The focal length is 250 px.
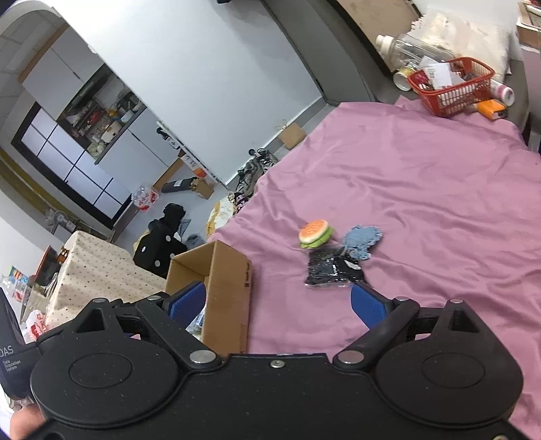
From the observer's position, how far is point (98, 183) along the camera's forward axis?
8.083ft

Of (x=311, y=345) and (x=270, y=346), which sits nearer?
(x=311, y=345)

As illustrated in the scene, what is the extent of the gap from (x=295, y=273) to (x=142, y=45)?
1.333 m

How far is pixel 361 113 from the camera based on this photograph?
561mm

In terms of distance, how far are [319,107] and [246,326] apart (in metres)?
1.591

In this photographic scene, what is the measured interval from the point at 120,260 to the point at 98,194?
7.785 ft

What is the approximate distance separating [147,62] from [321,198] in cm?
120.6

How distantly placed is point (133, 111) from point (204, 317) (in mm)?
2465

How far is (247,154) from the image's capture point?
5.047ft

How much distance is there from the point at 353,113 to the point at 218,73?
3.255 ft

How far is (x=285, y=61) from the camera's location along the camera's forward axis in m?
1.339

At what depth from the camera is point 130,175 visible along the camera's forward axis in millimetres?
2239

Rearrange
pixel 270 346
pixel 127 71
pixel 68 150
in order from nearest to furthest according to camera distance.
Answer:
pixel 270 346
pixel 127 71
pixel 68 150

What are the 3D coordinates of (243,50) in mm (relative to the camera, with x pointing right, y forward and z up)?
(-199, 1198, 992)

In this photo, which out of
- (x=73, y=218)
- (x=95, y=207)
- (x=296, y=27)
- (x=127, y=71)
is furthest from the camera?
(x=95, y=207)

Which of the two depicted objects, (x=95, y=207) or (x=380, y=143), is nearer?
(x=380, y=143)

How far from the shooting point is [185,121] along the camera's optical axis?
49.61 inches

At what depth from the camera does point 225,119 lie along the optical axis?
136.4 cm

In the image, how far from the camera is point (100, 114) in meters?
2.064

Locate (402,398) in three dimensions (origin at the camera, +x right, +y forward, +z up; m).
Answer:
(0.026, 0.038, -0.037)

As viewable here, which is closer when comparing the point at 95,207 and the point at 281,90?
the point at 281,90

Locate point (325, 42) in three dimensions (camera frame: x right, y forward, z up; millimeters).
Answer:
(259, 1087, 976)

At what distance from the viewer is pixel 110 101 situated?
6.843 feet
